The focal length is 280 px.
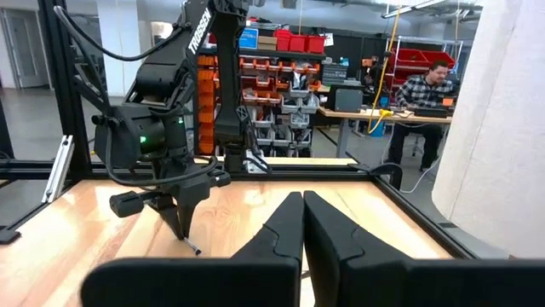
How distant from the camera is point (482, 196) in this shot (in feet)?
0.638

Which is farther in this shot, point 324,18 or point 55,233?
point 324,18

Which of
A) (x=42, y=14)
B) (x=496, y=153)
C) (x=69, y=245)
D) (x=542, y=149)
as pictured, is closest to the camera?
(x=542, y=149)

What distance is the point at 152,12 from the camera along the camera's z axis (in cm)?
432.6

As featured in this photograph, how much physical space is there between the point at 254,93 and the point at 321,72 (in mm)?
601

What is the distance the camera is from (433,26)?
4141mm

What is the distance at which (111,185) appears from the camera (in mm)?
604

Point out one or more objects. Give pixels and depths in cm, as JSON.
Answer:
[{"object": "desk", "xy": [387, 116], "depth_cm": 218.0}]

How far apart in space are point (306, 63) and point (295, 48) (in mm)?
140

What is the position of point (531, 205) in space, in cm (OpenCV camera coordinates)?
(16.0, 3.1, 16.8)

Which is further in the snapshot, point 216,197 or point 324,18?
point 324,18

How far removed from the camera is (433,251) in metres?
0.454

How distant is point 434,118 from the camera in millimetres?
2271

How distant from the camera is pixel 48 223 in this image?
46.4 cm

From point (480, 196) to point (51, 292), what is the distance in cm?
46.4

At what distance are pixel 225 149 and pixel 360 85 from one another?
1.876m

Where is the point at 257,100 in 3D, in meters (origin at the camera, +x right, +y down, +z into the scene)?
(-0.121, -0.428, 2.152)

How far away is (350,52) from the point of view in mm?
3991
